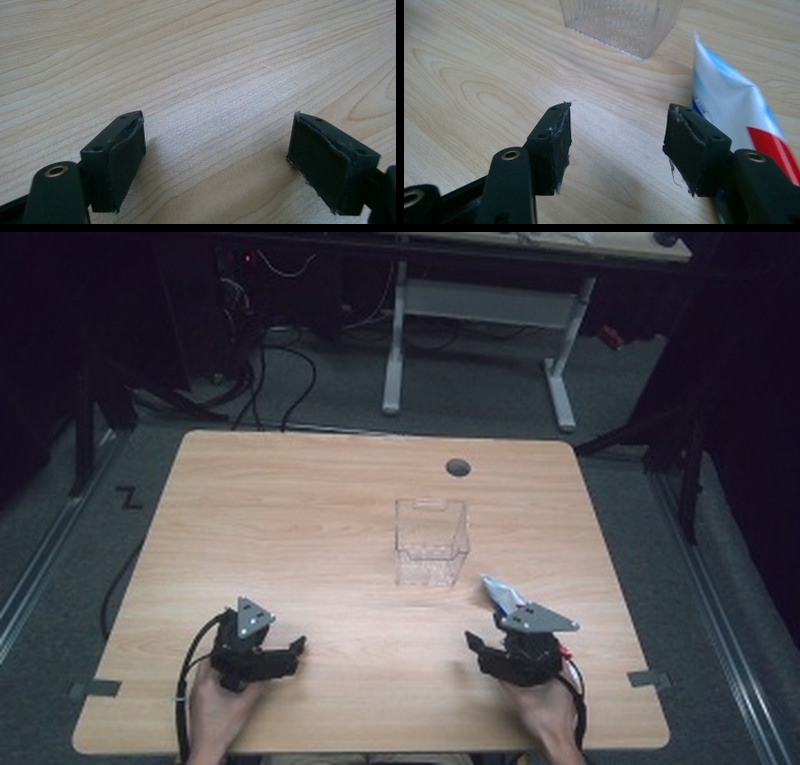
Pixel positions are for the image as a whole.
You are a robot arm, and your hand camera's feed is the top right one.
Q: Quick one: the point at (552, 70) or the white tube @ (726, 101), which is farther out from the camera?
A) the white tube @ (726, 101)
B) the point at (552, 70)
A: B
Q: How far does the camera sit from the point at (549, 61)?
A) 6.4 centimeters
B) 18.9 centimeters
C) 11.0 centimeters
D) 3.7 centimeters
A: B
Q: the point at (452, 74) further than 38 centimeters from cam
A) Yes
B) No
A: B
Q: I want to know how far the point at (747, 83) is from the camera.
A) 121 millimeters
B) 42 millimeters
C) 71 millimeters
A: A
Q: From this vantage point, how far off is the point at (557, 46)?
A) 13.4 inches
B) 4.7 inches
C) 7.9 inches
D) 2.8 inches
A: C
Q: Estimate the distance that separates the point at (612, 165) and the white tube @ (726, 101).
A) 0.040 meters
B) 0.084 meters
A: B
